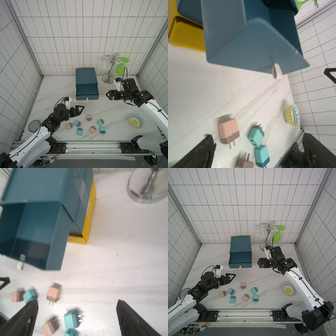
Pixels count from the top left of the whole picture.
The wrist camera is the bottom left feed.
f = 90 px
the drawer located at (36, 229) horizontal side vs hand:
left
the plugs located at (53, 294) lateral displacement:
left: 9.0 centimeters
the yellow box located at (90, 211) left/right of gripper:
right
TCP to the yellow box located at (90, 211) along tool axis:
31.8 centimeters
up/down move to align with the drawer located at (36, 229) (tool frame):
up: 2.4 centimeters
